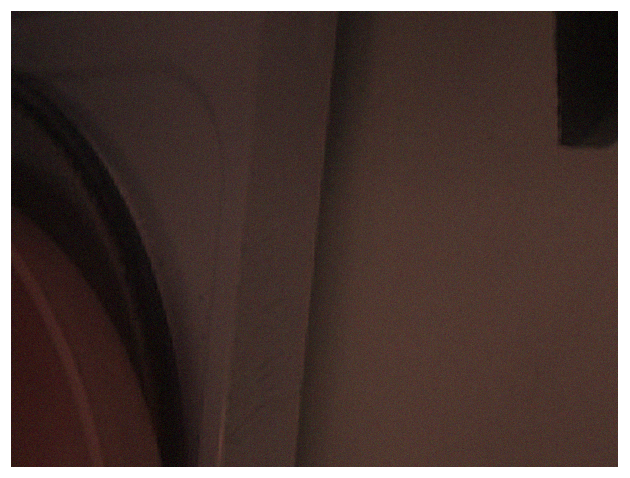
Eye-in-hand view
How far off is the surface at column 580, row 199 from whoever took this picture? 22.9 centimetres.
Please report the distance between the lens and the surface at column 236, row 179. 22.6 centimetres or so.
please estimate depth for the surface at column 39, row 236 Depth: 23.5 centimetres.
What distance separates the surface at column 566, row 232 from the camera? Maybe 23.0 centimetres.
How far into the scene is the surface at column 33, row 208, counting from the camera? It's roughly 26.5 centimetres from the lens.
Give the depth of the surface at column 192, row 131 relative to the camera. The camera is 24.2 centimetres from the surface at column 192, row 131.
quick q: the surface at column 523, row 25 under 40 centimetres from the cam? yep
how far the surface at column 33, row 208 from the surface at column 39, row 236 My estimate is 3.2 centimetres.
